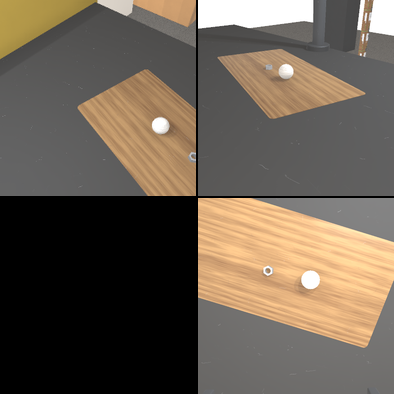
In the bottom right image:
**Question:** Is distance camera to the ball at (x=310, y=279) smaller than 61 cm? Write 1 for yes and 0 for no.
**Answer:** 1

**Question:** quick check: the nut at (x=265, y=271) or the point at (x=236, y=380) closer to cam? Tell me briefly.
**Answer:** Closer: the nut at (x=265, y=271)

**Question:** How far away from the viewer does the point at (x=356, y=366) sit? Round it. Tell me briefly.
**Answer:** Roughly 44 cm.

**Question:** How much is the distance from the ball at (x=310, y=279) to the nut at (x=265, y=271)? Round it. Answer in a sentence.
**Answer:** That's roughly 11 cm.

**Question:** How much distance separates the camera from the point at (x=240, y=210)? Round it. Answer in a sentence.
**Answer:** The point at (x=240, y=210) sits about 40 cm away.

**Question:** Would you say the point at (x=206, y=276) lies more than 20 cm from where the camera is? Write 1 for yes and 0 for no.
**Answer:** 1

